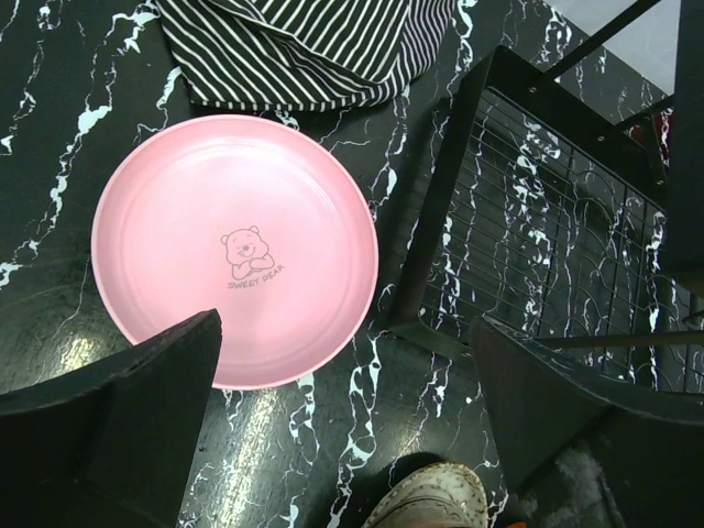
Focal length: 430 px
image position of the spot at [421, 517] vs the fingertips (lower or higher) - Lower
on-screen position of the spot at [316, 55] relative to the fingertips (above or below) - Above
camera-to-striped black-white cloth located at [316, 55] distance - 317 millimetres
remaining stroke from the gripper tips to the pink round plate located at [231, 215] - 159 millimetres
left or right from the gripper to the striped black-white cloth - Left
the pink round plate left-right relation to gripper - Left
